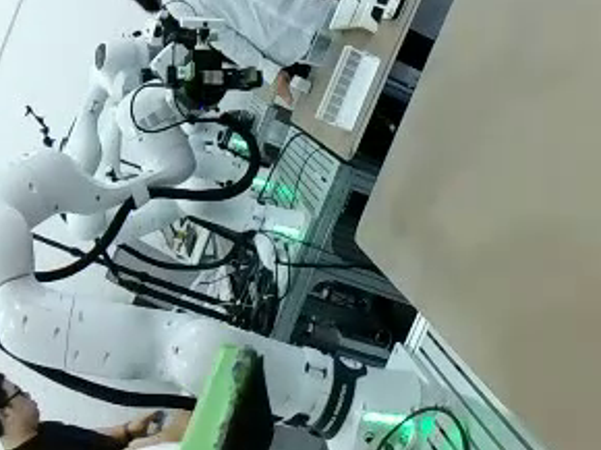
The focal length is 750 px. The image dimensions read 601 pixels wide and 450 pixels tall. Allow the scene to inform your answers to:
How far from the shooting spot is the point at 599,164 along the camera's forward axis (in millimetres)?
655

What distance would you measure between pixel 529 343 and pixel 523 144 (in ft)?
0.826

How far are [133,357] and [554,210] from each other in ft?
2.031

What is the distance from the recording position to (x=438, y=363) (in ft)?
3.765

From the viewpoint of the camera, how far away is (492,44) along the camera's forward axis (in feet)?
3.285

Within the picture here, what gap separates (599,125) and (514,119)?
19.1cm

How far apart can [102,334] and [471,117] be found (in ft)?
1.929

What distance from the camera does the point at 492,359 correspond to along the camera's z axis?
726 millimetres

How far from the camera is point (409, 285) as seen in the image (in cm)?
99.2

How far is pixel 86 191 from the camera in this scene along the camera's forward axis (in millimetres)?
1152

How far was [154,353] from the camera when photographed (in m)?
1.052

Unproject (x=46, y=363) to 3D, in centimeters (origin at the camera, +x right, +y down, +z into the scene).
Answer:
(-35.8, 19.5, 100.0)

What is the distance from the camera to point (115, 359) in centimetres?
102.4

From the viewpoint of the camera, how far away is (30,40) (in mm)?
3785

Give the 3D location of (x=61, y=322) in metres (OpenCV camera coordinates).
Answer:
(-0.331, 0.135, 0.995)

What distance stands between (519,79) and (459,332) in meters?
0.320

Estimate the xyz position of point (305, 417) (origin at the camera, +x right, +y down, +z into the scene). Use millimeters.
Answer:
(2, 290, 1108)

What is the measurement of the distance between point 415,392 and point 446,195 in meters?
0.360
